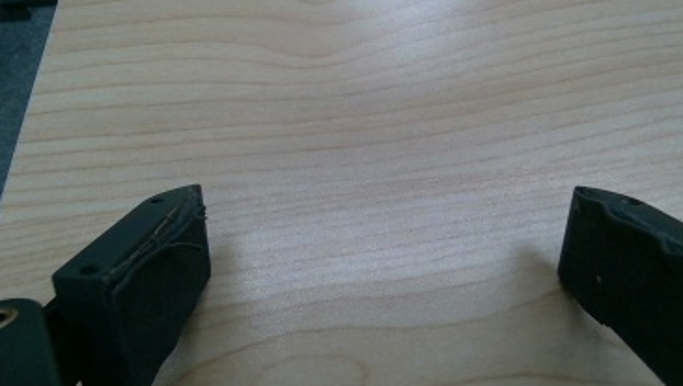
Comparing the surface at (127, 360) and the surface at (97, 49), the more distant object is the surface at (97, 49).
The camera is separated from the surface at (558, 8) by 13.9 centimetres.
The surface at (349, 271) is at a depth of 10.0 centimetres.
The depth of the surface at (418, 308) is 9.5 centimetres.
